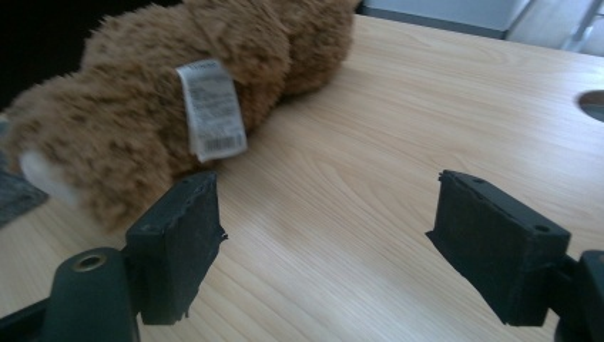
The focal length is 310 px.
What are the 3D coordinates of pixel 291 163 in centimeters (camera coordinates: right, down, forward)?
(-0.8, -0.6, 26.1)

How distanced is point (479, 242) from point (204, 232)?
0.234 feet

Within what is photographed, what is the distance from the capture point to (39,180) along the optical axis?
0.580 ft

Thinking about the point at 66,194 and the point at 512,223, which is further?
the point at 66,194

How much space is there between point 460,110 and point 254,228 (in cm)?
21.3

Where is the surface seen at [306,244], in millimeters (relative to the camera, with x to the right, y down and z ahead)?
(4, 50, 209)

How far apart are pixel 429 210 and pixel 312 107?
0.152 meters

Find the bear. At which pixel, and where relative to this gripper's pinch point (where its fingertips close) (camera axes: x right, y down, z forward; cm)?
(143, 107), offset (-11.0, -4.7, 8.4)

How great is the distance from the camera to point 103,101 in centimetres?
18.8

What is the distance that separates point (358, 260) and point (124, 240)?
17.0cm

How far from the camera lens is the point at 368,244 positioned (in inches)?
8.03

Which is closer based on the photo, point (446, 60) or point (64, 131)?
point (64, 131)

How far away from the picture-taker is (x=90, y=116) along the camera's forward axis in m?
0.183

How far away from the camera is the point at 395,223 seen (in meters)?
0.212

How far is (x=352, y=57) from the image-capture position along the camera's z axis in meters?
0.366

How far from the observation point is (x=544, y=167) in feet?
0.754

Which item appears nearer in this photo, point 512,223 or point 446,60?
point 512,223

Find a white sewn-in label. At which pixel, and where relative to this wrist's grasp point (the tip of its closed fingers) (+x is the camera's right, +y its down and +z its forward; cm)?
(211, 109), offset (-6.9, -4.8, 9.6)

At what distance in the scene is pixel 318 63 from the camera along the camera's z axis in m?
0.291
